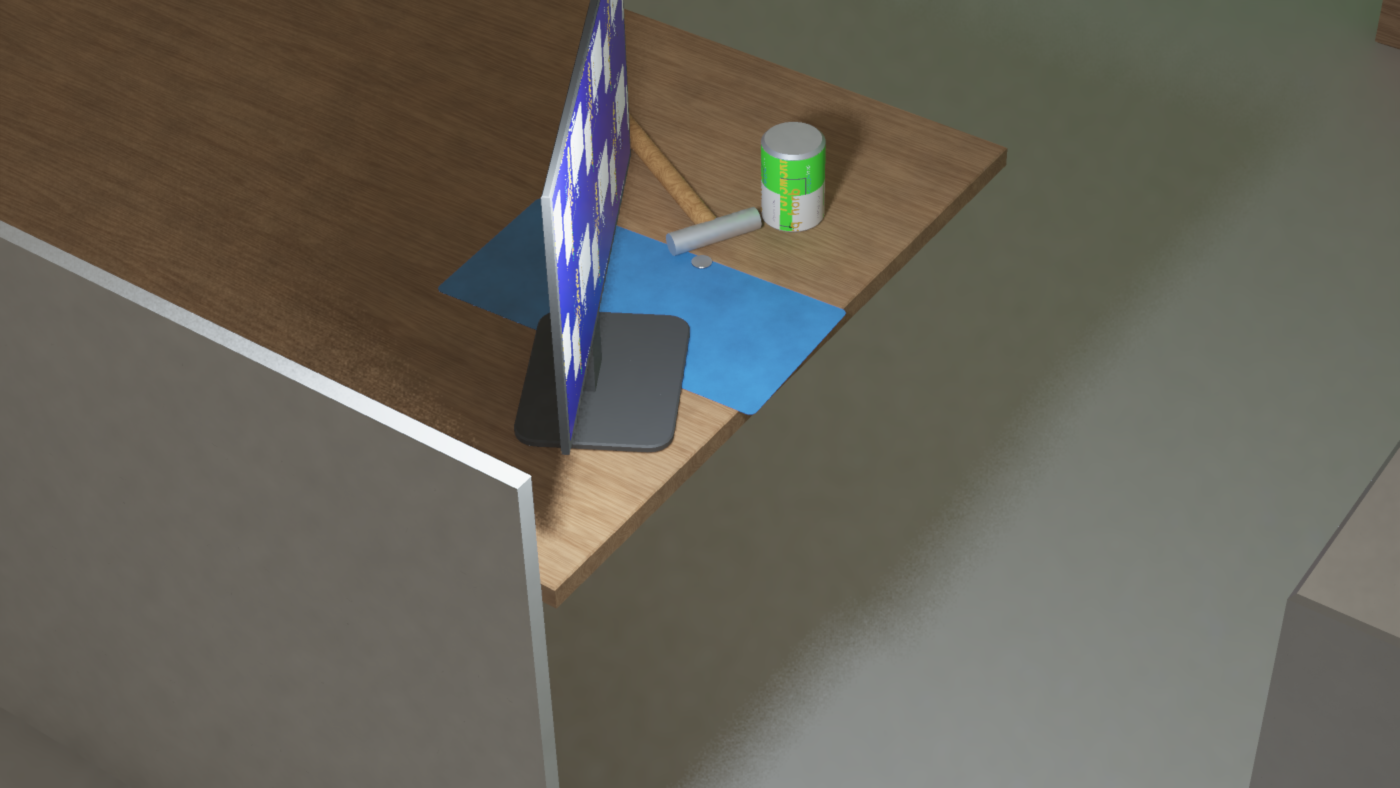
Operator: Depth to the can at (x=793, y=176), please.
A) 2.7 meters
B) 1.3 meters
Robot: A
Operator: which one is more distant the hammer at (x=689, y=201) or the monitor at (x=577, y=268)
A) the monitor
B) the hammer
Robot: B
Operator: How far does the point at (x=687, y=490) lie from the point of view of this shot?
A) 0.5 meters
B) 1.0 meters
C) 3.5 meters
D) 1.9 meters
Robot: C
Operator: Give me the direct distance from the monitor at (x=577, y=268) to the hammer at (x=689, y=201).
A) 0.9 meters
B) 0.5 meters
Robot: B
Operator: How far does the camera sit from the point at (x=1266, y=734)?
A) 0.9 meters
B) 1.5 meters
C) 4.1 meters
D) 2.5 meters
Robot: B
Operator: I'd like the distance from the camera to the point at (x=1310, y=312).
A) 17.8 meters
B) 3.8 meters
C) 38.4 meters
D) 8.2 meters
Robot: B
